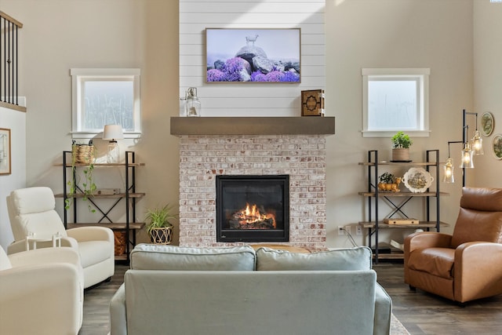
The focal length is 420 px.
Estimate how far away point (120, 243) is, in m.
5.414
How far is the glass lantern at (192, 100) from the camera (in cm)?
519.9
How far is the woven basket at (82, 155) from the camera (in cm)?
535.9
